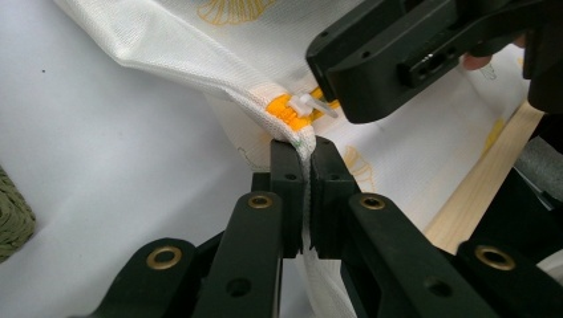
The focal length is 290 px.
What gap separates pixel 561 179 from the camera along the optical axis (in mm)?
1070

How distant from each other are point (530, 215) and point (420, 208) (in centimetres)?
18.0

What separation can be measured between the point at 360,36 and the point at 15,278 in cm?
15.0

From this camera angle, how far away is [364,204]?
0.232 ft

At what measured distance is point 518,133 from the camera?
9.63 inches

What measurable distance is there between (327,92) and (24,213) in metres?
0.113

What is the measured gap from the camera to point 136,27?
0.107 meters

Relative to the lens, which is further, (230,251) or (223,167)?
(223,167)

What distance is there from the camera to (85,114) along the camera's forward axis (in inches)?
5.25

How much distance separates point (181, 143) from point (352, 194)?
94 mm

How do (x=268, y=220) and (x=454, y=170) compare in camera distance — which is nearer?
(x=268, y=220)

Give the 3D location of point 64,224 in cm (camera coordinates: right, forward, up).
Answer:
(-8.5, 11.2, -2.6)

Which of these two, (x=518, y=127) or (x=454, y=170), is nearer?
(x=454, y=170)

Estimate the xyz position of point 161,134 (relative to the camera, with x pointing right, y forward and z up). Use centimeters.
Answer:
(-5.8, 13.9, 1.2)

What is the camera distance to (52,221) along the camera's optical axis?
0.365 feet

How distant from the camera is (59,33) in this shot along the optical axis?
0.490 feet

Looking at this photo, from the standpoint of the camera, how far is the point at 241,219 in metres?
0.065

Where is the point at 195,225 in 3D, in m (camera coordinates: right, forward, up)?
(-0.037, 0.127, -0.030)

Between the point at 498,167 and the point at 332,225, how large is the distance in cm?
20.7

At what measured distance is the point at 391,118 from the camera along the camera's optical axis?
18.4 centimetres

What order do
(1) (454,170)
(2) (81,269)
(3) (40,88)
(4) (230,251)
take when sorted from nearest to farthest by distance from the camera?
(4) (230,251), (2) (81,269), (3) (40,88), (1) (454,170)

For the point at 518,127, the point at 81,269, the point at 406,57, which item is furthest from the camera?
the point at 518,127

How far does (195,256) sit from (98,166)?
0.295 feet
